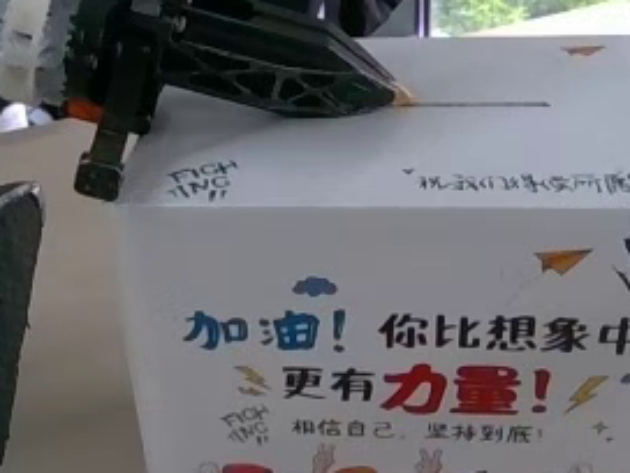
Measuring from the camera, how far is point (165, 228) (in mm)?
239

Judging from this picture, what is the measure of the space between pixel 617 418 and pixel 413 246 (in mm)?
85

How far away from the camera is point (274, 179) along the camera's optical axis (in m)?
0.246

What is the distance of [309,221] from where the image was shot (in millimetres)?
240

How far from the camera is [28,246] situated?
0.318ft

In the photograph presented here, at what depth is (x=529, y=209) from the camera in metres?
0.237

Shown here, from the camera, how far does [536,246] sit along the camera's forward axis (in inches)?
9.58

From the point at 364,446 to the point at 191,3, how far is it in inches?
5.64

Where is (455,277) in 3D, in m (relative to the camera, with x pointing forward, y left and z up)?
(0.250, -0.037, -0.010)

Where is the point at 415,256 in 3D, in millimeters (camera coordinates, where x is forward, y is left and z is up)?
(246, -26, -5)

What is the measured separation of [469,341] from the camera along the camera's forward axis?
26.3 cm

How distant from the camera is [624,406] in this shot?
274mm

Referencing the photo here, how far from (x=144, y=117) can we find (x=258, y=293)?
0.190 feet

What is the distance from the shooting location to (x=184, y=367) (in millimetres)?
272

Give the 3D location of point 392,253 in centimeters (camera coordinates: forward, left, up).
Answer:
(24.6, -2.0, -0.4)

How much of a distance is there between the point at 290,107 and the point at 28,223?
0.178m

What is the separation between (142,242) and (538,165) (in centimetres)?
10.9

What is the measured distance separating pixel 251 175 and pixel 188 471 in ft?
0.351
